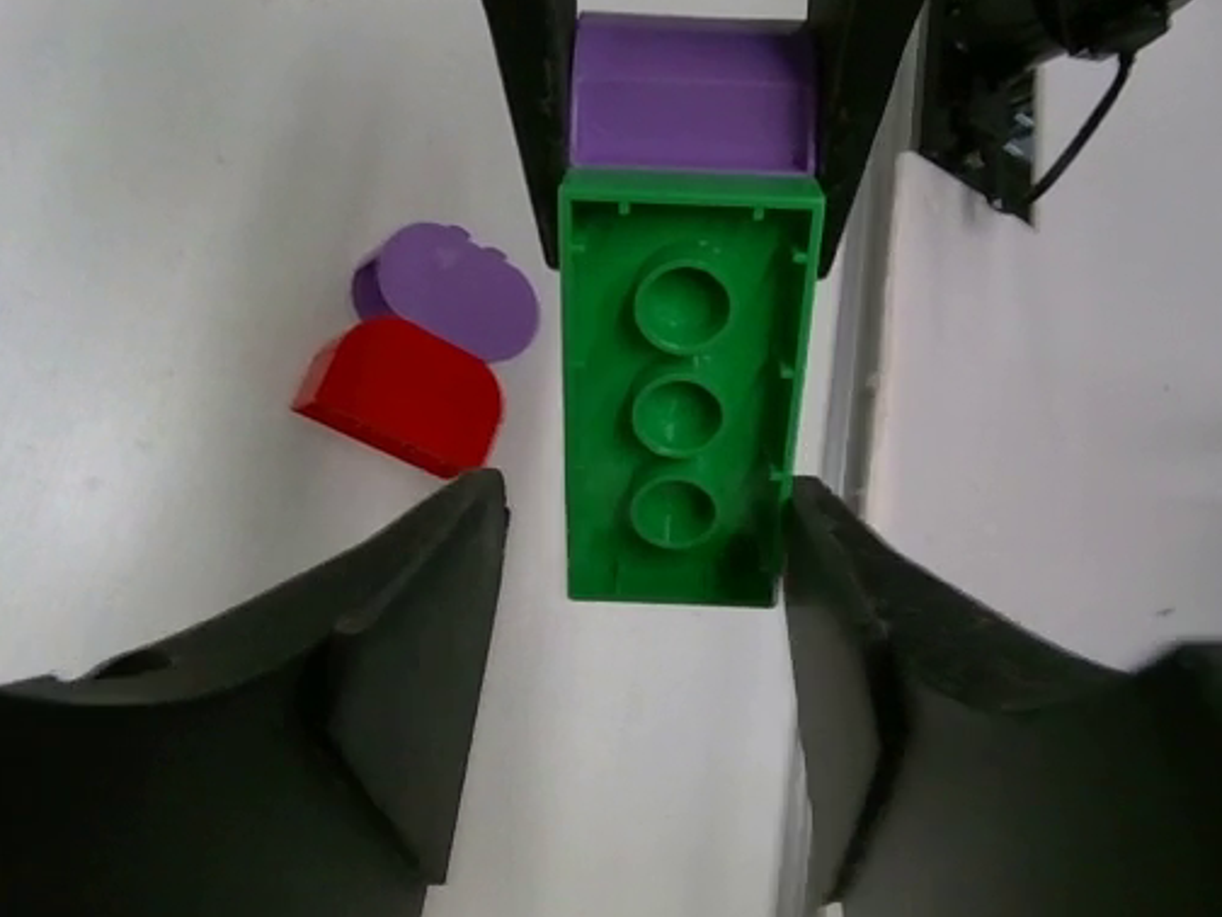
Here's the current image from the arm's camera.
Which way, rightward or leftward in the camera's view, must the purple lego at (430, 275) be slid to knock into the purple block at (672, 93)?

rightward

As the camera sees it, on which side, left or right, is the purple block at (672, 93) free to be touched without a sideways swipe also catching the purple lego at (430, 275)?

right

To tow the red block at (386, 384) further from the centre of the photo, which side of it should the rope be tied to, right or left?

left

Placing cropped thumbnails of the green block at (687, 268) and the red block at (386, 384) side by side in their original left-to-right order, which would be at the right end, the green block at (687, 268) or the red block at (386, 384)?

the green block

